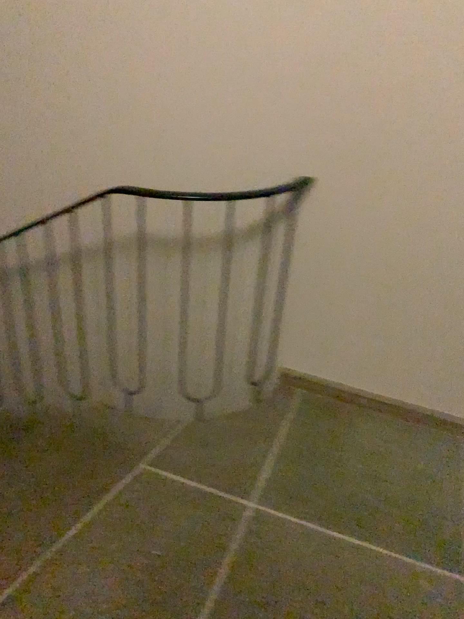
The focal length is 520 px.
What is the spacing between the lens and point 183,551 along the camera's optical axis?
1521mm

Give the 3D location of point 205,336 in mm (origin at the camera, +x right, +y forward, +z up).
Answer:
(-117, 2354, -152)

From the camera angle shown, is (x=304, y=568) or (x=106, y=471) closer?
(x=304, y=568)

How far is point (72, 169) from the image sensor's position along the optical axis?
2217 millimetres

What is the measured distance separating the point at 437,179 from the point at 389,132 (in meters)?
0.22

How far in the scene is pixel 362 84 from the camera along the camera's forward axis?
168cm

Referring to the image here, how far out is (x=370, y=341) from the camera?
6.81 feet

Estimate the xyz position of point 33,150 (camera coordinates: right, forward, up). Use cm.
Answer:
(-86, 224, 66)

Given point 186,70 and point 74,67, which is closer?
point 186,70

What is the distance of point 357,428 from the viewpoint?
2047 millimetres

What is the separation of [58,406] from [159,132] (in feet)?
4.92

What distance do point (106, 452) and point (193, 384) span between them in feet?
2.34

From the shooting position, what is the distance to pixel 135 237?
2254mm

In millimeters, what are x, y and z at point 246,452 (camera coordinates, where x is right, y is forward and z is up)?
(57, 1896, -549)

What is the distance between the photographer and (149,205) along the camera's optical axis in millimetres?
2164

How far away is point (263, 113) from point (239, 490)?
131cm

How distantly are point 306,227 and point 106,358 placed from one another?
126 cm

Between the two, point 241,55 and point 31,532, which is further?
point 241,55

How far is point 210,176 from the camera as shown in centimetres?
201

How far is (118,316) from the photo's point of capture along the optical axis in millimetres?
2479

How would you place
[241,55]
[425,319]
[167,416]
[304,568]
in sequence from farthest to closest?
[167,416] → [425,319] → [241,55] → [304,568]

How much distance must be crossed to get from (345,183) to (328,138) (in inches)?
6.7

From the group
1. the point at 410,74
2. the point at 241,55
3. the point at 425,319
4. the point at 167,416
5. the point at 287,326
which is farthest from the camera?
the point at 167,416
